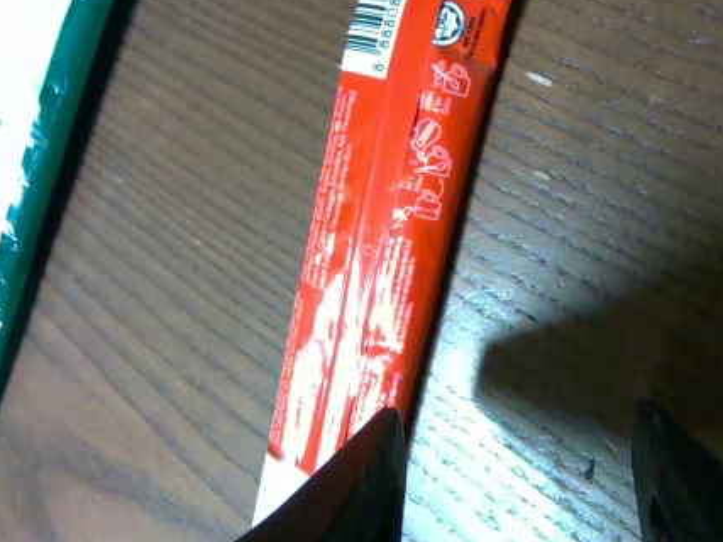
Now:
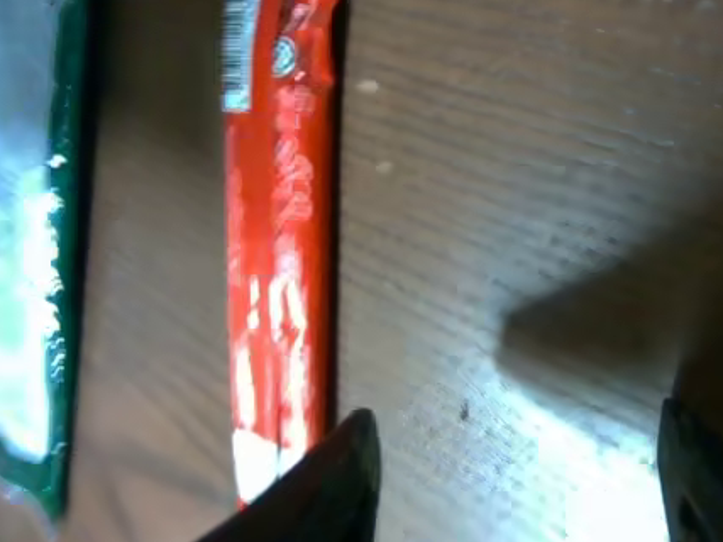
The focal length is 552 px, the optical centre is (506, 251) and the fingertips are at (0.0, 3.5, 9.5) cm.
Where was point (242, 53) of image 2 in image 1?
[388, 10]
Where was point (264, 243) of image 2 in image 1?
[365, 242]
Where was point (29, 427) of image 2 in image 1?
out of view
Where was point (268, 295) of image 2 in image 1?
[355, 303]
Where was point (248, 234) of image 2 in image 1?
[341, 227]
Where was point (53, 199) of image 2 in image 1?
[33, 133]
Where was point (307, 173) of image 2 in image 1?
[443, 169]
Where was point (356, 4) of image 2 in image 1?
out of view
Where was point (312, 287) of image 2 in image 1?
[418, 304]
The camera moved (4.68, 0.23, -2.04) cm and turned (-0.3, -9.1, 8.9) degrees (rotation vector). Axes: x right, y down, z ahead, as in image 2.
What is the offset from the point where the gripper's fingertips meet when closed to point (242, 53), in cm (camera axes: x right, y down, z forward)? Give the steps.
Same point in image 1: (388, 10)
Lens distortion: small
Without the rotation = (388, 10) rotated by (0.3, 9.1, -8.9) degrees = (442, 27)
Parallax in x = 442 - 242 = 200 px
Pixels from centre = 442 - 506 = -64 px
Depth = (focal length · move right - pixels from centre · move ahead) / parallax = (552 · 4.68 - (-64) · (-2.04)) / 200 = (2583.36 - 130.56) / 200 = 2452.8 / 200 = 12.3 cm
Right of the camera = (x - centre x) · depth / focal length = (242 - 506) · 12.3 / 552 = -5.9 cm
Down from the camera = (y - centre y) · depth / focal length = (53 - 251) · 12.3 / 552 = -4.4 cm
From the fingertips = (right, down, depth) - fingertips = (-5.9, -4.4, 12.3) - (0.0, 3.5, 9.5) = (-5.9, -7.9, 2.8) cm
Would closing now pinch that exact spot? no
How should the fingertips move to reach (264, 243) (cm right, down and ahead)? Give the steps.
Same point in image 1: (365, 242)
Lens distortion: small
Without the rotation = (365, 242) rotated by (0.3, 9.1, -8.9) degrees = (455, 254)
Parallax in x = 455 - 264 = 191 px
Pixels from centre = 455 - 506 = -51 px
Depth = (focal length · move right - pixels from centre · move ahead) / parallax = (552 · 4.68 - (-51) · (-2.04)) / 191 = (2583.36 - 104.04) / 191 = 2479.32 / 191 = 13.0 cm
Right of the camera = (x - centre x) · depth / focal length = (264 - 506) · 13.0 / 552 = -5.7 cm
Down from the camera = (y - centre y) · depth / focal length = (243 - 251) · 13.0 / 552 = -0.2 cm
From the fingertips = (right, down, depth) - fingertips = (-5.7, -0.2, 13.0) - (0.0, 3.5, 9.5) = (-5.7, -3.7, 3.5) cm
Would closing now pinch that exact spot? no
